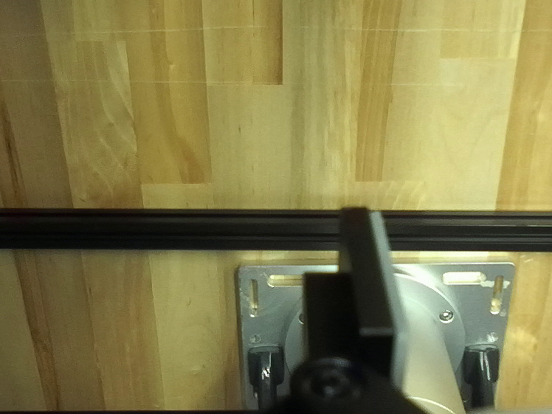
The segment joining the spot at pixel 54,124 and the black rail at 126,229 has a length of eight centimetres.
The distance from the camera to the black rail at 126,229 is fifty-one centimetres.
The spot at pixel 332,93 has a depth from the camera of forty-seven centimetres.
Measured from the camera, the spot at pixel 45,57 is forty-seven centimetres away.
